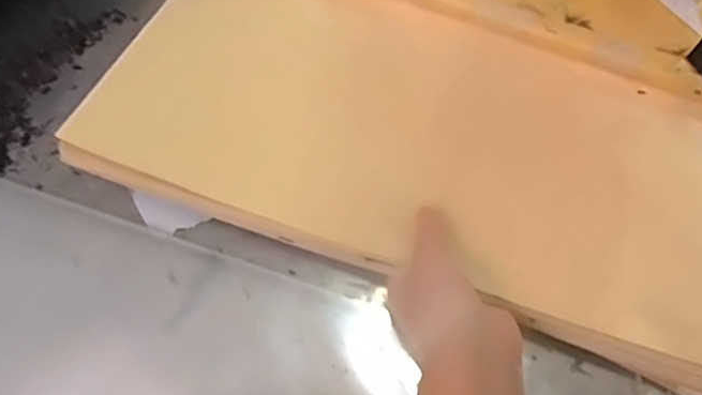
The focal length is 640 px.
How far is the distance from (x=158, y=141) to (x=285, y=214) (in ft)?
0.32

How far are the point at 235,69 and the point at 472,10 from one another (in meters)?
0.18

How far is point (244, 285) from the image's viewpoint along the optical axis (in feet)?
1.49

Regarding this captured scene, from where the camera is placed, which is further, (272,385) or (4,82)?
(4,82)

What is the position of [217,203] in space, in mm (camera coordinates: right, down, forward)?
(-86, 3, 443)

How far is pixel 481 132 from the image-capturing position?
45.2 cm

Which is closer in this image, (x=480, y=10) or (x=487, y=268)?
(x=487, y=268)

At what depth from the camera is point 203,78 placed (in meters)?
0.47

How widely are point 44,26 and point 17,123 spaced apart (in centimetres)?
8.5

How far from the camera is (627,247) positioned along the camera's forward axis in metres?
0.41

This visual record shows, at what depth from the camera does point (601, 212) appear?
424 millimetres

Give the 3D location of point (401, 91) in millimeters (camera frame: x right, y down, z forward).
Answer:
(39, -79, 473)

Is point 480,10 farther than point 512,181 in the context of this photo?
Yes

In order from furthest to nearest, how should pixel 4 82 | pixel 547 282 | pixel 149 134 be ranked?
pixel 4 82 → pixel 149 134 → pixel 547 282

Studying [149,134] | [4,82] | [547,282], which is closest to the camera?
[547,282]

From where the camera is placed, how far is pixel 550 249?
414mm

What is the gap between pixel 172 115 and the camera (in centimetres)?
45.8

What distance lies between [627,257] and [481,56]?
7.15 inches

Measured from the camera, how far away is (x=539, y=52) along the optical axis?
1.537 feet

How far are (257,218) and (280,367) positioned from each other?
98mm

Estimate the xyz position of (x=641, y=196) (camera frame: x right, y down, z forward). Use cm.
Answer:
(20.4, 0.0, 42.6)

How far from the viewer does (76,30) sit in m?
0.54

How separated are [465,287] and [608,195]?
0.451 ft
